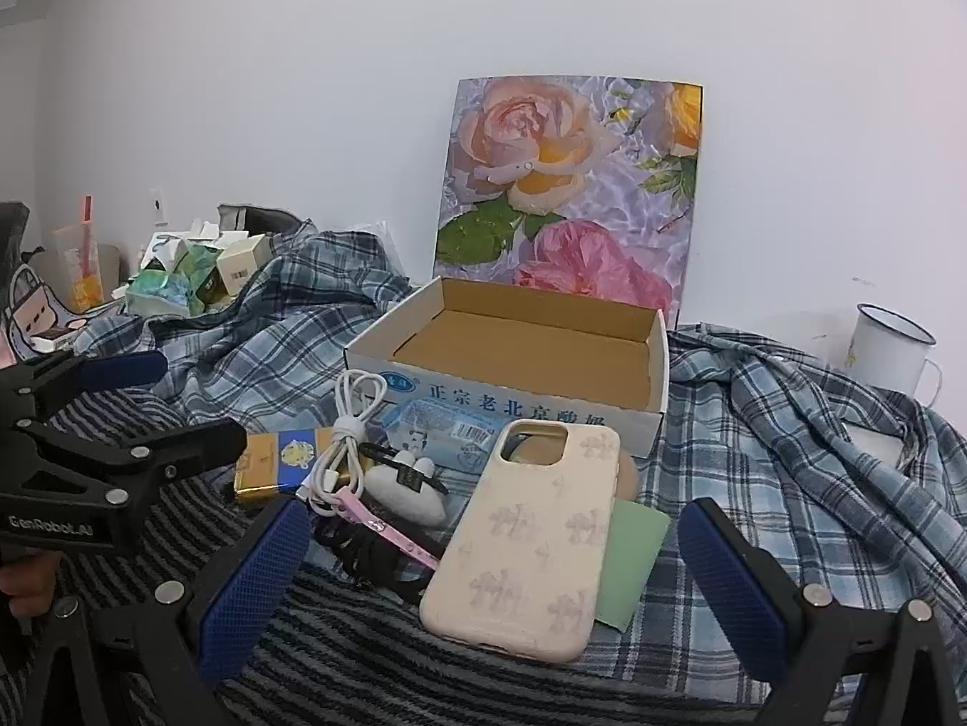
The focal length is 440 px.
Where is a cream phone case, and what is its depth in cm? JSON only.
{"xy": [513, 583], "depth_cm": 17.0}
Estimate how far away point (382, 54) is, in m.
0.489
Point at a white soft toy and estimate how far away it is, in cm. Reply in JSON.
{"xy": [390, 483], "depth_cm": 21.2}
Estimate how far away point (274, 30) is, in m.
0.517
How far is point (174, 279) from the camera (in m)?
0.416
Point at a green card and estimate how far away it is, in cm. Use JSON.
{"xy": [635, 535], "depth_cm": 19.8}
